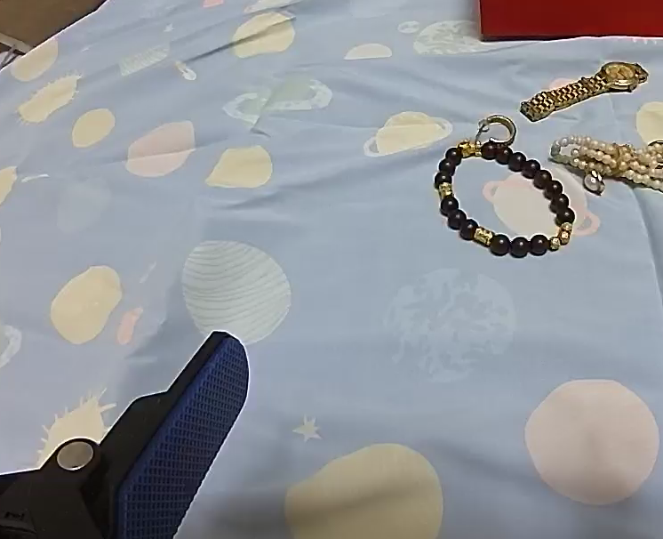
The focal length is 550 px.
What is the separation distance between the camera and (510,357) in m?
0.191

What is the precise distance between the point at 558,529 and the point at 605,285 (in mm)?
97

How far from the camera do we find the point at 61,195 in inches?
12.37

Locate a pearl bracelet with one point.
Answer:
[627,164]

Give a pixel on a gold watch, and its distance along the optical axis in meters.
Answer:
(587, 89), 0.257 meters

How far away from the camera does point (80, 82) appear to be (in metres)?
0.392

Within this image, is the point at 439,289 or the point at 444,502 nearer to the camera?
the point at 444,502

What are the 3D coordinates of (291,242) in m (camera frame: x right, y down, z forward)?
(-0.018, -0.012, 0.245)

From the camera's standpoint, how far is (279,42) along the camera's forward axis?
0.353 metres

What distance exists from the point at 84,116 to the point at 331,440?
29.6cm

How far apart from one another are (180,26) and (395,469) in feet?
1.211

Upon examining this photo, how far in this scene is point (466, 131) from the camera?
262mm

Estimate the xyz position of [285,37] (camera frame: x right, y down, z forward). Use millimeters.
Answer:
(-37, -155, 354)

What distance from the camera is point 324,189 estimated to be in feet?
0.849

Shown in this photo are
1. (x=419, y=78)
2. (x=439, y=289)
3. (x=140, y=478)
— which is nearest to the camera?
(x=140, y=478)

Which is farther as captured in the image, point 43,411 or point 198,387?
point 43,411

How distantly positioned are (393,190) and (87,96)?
0.875 ft

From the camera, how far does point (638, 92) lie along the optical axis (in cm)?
24.9

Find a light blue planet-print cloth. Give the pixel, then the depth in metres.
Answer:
(382, 316), 0.214 metres

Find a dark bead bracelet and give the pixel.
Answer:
(507, 200)

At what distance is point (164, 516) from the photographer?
8.4 centimetres
